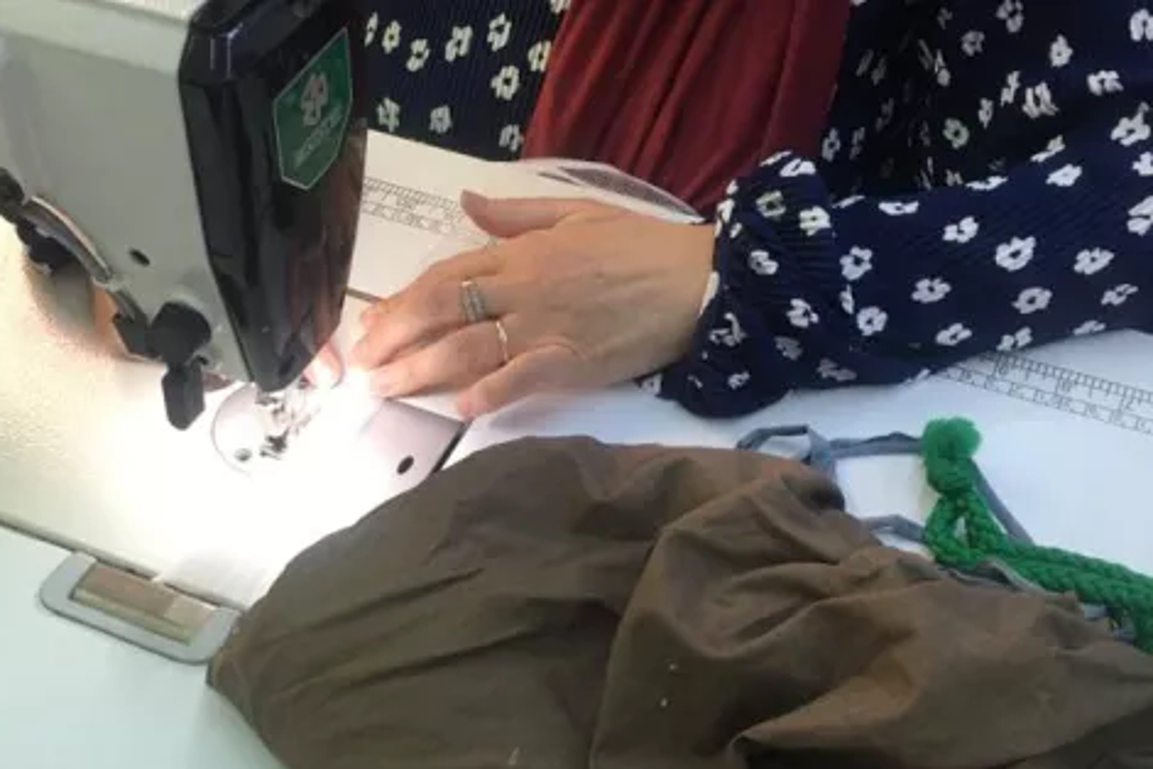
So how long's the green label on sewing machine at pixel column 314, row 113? 5.8 cm
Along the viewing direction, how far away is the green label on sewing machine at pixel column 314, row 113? 90.2 cm
